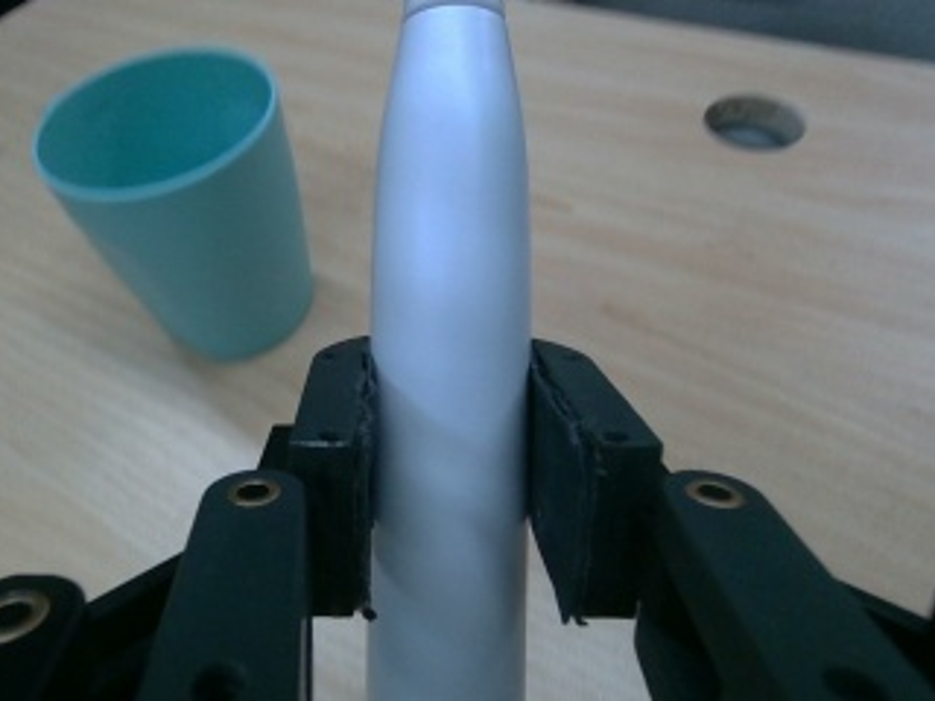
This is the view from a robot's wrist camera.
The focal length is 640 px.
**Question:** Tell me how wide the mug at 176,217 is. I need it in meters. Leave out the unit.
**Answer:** 0.075

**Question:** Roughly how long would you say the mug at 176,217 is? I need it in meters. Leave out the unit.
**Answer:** 0.120

